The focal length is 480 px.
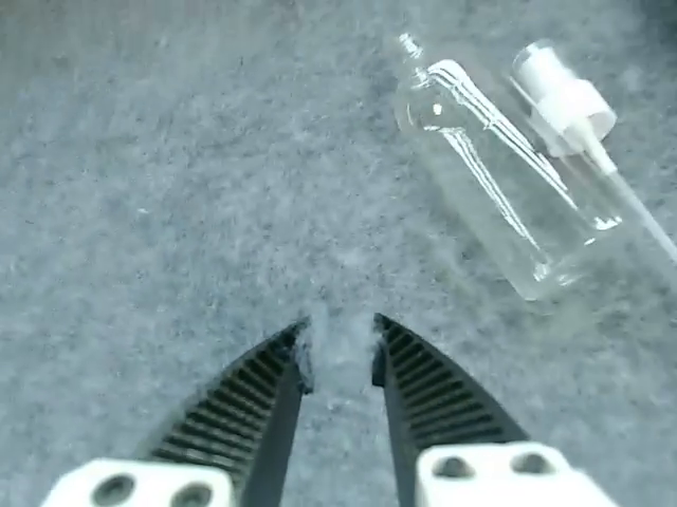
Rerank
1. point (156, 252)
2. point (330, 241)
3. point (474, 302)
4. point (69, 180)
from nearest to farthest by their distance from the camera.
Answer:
point (474, 302) < point (330, 241) < point (156, 252) < point (69, 180)

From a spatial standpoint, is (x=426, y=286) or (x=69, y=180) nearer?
(x=426, y=286)

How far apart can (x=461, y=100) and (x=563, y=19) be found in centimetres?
5.2

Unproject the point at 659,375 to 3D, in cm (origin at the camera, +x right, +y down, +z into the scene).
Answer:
(10.5, 4.0, 15.6)

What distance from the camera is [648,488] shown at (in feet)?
0.485

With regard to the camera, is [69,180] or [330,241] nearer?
[330,241]

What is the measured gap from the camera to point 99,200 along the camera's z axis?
26.8 centimetres

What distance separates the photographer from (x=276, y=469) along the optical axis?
0.100m

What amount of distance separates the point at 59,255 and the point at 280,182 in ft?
0.456

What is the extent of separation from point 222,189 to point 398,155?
89mm

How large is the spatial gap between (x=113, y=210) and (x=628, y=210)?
0.802 feet

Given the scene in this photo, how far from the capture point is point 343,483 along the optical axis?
17.8cm

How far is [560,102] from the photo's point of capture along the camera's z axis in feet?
0.587

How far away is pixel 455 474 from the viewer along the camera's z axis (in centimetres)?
8.0

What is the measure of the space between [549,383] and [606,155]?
88 mm

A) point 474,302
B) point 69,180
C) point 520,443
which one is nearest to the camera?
point 520,443

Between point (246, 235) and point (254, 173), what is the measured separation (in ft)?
0.103

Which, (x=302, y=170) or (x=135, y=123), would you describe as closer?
(x=302, y=170)

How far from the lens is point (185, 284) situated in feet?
0.757

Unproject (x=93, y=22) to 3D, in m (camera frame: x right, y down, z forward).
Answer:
(-0.155, -0.146, 0.304)

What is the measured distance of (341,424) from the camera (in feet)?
0.607

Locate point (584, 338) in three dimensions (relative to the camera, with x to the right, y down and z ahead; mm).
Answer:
(86, 30, 166)

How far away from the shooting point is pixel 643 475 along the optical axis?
0.149 metres
